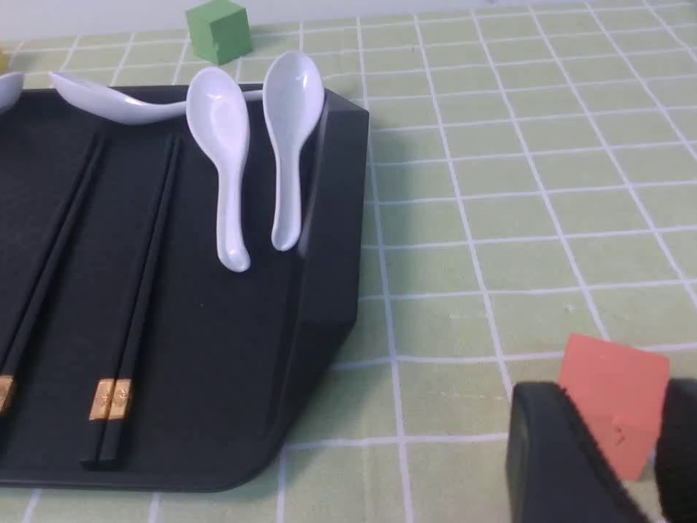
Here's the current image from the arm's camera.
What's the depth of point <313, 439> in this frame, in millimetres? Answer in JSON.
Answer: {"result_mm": 273}
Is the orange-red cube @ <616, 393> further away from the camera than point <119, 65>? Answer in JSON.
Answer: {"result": false}
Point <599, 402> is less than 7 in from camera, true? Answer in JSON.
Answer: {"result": false}
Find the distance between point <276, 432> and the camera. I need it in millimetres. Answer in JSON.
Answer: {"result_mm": 266}
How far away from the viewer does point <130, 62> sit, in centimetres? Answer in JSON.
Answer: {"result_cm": 52.7}
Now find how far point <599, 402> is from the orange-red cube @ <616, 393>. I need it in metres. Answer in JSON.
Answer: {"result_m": 0.007}
